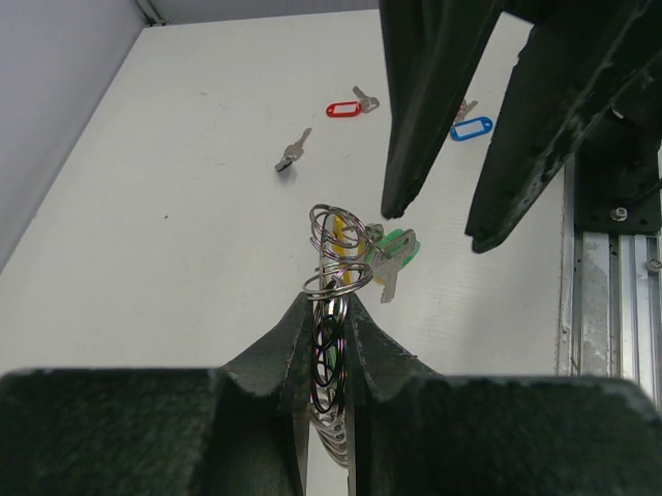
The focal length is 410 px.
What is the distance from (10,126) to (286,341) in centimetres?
69.7

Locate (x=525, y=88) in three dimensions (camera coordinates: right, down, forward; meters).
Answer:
(0.046, -0.039, 0.096)

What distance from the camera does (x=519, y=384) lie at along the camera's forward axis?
3.3cm

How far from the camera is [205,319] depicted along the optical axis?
0.45 meters

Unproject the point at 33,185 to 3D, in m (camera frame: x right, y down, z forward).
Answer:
(-0.459, -0.103, 0.618)

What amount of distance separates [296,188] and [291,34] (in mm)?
291

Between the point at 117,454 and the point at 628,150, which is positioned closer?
the point at 117,454

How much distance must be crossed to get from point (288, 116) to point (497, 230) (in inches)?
19.69

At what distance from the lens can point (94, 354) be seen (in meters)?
0.47

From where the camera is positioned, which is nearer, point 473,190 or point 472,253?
point 472,253

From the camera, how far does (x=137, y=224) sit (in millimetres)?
540

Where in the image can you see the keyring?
[333,253]

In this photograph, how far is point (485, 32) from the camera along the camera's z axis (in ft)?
0.26

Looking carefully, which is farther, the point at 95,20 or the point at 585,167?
the point at 95,20

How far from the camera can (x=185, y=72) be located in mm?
655

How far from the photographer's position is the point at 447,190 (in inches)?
17.48

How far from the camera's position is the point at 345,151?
1.648ft

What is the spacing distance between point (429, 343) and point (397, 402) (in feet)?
1.17
